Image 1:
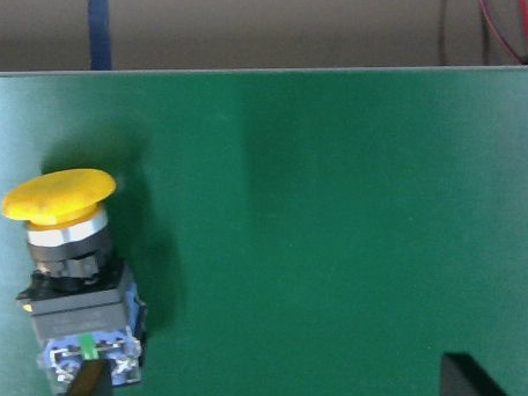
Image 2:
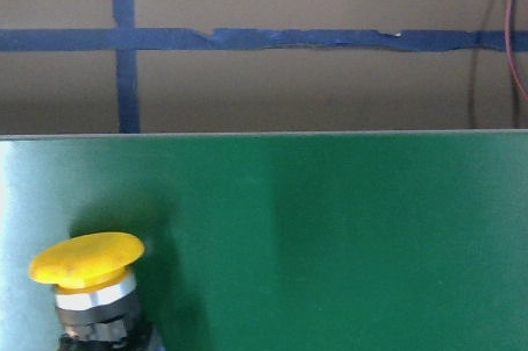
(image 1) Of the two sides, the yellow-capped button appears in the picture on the left.
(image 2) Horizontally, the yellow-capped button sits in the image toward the left.
